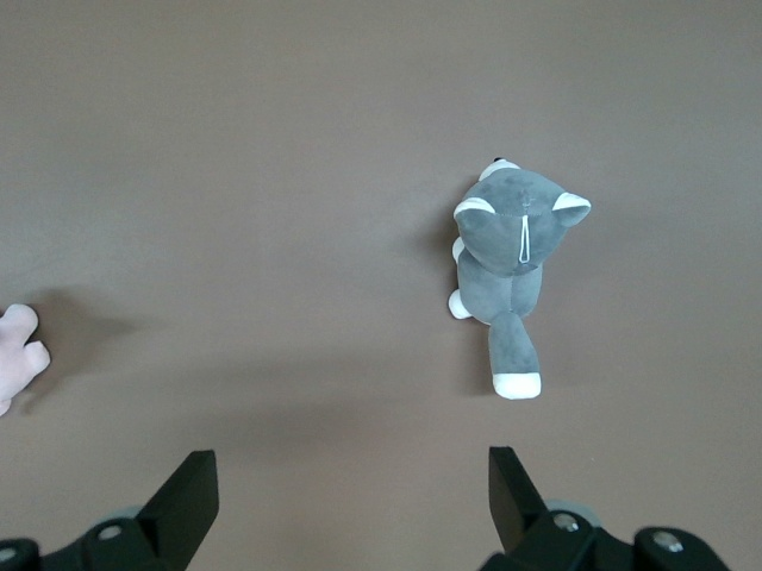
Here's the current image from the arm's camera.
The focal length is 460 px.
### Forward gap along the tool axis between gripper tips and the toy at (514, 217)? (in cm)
~31.3 centimeters

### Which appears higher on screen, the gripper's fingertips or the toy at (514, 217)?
The toy at (514, 217)

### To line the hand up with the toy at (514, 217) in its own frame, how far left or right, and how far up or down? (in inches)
Right 5.8 inches, up 3.7 inches

